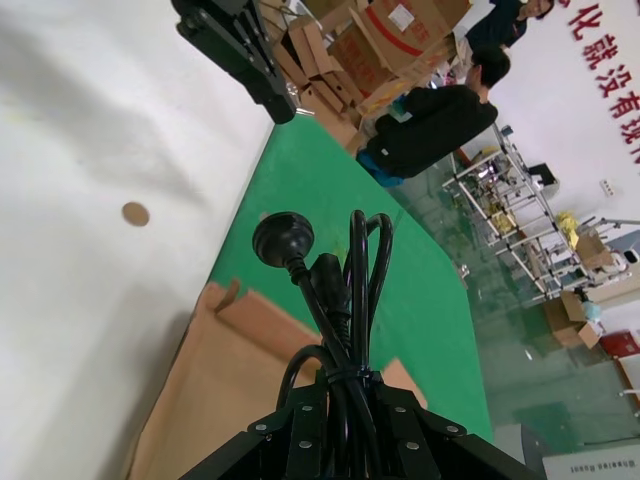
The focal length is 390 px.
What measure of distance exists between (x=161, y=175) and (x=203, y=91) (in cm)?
18.5

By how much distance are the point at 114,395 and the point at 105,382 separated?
0.46 inches

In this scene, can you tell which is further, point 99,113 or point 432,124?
point 432,124

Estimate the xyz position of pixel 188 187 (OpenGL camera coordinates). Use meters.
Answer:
(-0.149, 0.061, -0.435)

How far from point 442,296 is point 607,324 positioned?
20.126ft

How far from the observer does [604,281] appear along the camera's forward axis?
15.587 feet

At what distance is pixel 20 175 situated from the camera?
30.8cm

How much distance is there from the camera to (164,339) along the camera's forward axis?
333mm

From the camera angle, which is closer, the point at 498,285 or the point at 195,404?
the point at 195,404

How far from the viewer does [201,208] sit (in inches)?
17.17

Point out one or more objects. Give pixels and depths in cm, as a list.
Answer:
- empty box (215,401): 33.4 cm

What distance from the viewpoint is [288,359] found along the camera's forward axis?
40.9 cm

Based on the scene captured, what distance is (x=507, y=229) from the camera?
4294mm

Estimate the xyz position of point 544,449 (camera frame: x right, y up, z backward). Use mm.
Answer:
(1220, -1137, -2125)

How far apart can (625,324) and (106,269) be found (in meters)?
6.87

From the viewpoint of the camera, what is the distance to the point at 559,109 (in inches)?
172.58

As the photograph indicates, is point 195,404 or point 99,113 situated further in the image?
point 99,113

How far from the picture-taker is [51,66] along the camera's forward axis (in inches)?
14.76
